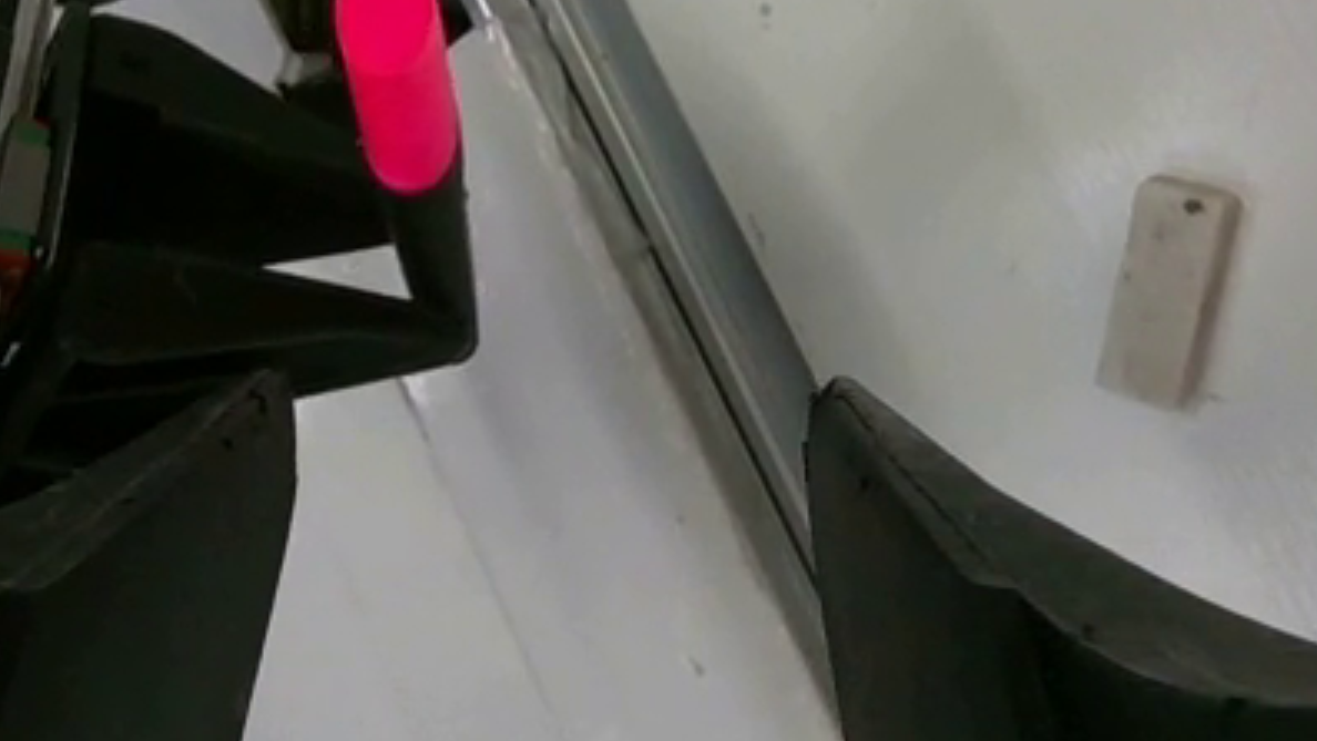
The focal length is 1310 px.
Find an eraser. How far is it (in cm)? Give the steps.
Location: (1169, 287)
Opposite edges: (1142, 400), (1194, 180)
Size in the image = √((1194 - 1142)² + (400 - 180)²) = 226 px
True size ≈ 5.5 cm
Distance from the camera = focal length · true size / size in the image = 1310 · 5.5 / 226 = 31.9 cm
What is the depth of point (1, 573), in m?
0.09
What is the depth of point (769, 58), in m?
0.39
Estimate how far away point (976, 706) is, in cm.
8.1
